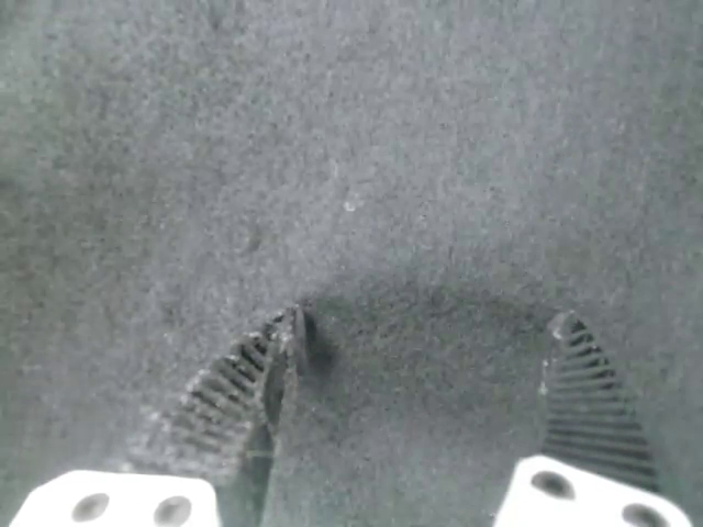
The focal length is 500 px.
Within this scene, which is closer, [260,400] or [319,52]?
[260,400]

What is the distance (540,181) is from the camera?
120mm

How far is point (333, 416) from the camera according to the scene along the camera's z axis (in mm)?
126

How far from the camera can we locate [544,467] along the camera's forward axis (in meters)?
0.076

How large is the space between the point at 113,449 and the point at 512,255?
11.2cm

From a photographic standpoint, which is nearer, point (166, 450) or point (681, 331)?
point (166, 450)

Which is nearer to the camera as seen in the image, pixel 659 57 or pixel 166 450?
pixel 166 450

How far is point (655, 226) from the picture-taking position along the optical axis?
4.73 inches

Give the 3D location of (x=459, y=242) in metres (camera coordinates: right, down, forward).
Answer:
(0.028, -0.004, 0.122)

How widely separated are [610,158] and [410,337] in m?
0.064

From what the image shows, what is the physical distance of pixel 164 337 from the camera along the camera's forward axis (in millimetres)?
126

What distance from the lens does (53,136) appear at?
0.123 meters

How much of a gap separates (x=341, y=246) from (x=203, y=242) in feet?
0.112

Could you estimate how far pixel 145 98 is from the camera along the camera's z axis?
4.77 inches

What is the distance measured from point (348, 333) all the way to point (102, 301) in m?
0.062

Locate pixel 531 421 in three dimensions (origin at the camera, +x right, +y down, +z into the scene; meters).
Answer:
(0.046, 0.041, 0.125)

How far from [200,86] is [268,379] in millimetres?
72

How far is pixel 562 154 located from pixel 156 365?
0.370 ft

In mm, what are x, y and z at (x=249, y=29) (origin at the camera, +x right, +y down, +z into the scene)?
(-23, -55, 119)

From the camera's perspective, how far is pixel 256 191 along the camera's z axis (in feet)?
0.401

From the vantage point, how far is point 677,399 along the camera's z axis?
12.4 cm
